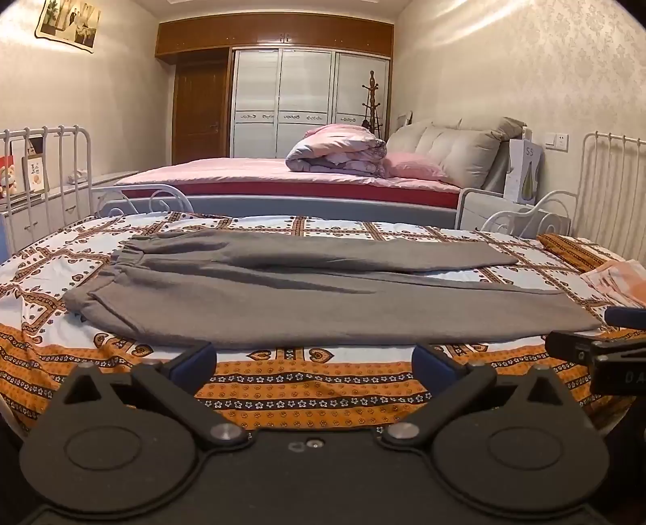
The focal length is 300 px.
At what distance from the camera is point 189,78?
140.02 inches

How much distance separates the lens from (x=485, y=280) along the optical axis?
1.728 ft

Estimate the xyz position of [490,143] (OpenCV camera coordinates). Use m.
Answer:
(0.958, -0.720, 1.344)

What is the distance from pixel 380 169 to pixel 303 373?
1469 millimetres

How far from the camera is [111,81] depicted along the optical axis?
2.247 metres

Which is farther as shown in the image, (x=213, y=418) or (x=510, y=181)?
(x=510, y=181)

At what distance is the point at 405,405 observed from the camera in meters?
0.250

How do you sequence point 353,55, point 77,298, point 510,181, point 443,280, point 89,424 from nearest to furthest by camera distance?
point 89,424 < point 77,298 < point 443,280 < point 510,181 < point 353,55

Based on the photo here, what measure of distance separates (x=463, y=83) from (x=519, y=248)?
72.47 inches

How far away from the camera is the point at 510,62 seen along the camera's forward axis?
122.2 centimetres

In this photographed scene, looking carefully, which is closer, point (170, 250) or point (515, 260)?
point (170, 250)

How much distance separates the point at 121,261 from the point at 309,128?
3.813 meters

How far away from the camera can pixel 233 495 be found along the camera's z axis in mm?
41

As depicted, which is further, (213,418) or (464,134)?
(464,134)

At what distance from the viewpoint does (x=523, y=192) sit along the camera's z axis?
48.09 inches

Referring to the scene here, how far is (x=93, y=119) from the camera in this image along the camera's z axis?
2.152 metres

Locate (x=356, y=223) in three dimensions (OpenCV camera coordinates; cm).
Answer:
(11.3, -14.3, 84.5)

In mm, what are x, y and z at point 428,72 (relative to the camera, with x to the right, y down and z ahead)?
(1135, -2044, 2387)

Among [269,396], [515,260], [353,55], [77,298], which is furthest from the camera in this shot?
[353,55]

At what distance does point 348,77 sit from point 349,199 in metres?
3.110

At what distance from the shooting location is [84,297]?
329mm

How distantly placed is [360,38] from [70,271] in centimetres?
438.3

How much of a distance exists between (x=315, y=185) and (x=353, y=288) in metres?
1.051
